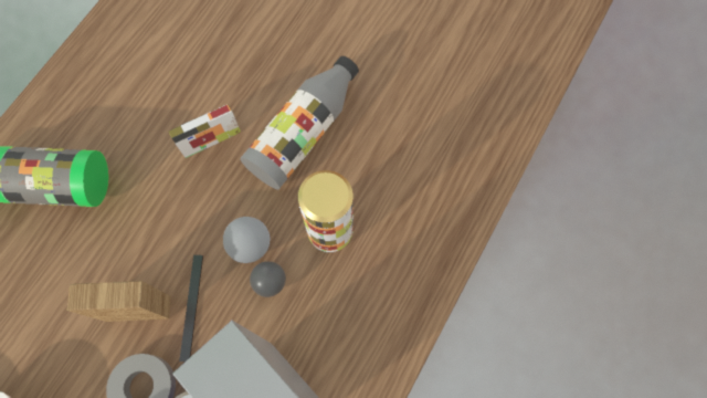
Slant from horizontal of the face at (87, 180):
88 deg
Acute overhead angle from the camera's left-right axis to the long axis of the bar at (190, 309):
87 deg
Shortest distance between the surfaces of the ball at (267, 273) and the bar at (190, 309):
62 millimeters
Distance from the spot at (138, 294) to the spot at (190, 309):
96 millimeters
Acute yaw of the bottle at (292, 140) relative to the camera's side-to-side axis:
54 deg
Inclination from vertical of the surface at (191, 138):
0 deg
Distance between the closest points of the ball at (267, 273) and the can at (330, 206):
45 millimeters
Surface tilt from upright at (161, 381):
90 deg
